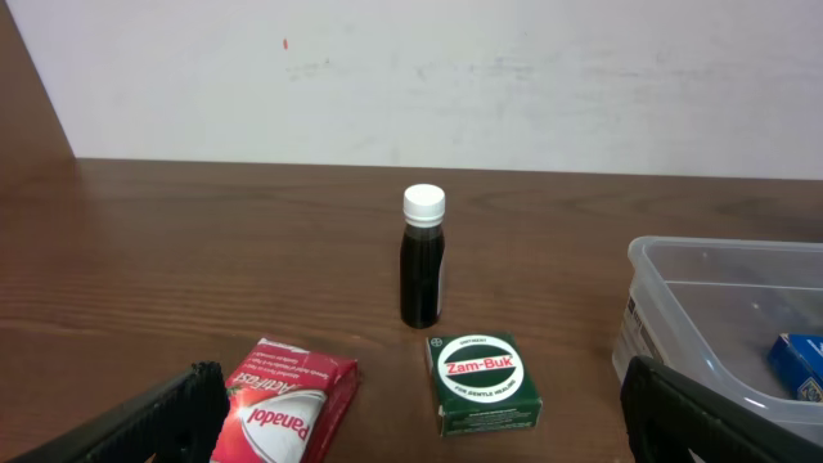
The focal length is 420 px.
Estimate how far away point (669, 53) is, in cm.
51.6
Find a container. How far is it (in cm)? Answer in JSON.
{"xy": [724, 293], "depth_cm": 28.4}
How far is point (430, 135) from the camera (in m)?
0.59
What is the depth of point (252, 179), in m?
0.59
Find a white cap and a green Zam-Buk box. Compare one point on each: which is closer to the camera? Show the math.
White cap: at (425, 197), depth: about 29.1 cm
Green Zam-Buk box: at (486, 398), depth: about 25.8 cm
Depths: 25.8 < 29.1
Closer: green Zam-Buk box
